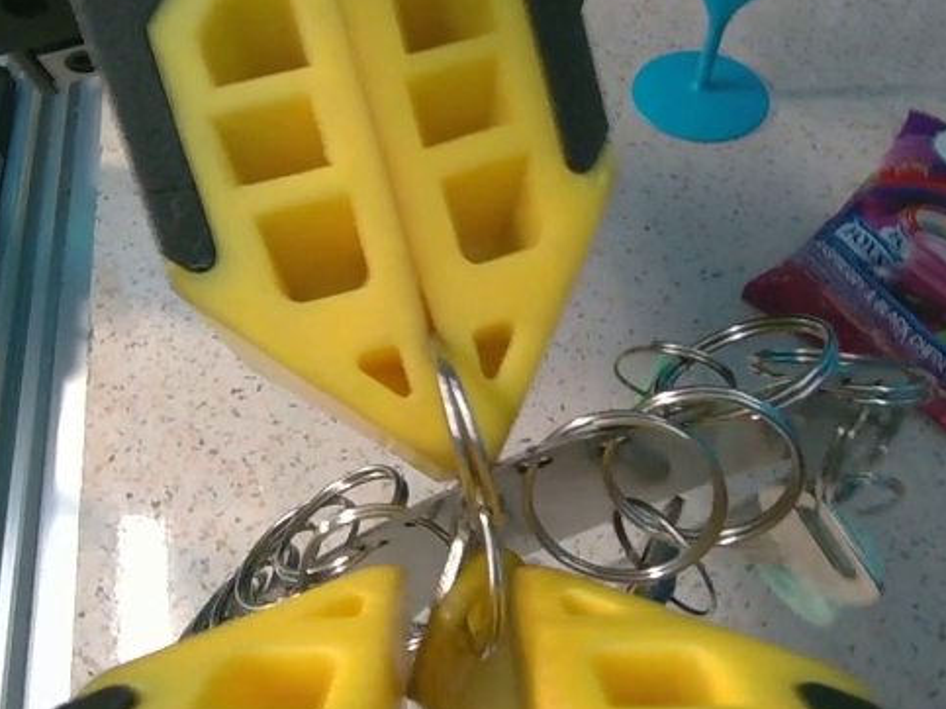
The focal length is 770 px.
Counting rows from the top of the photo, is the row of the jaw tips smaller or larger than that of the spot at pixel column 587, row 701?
smaller
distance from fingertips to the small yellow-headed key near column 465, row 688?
1.4 cm
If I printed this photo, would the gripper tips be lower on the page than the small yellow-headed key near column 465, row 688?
no
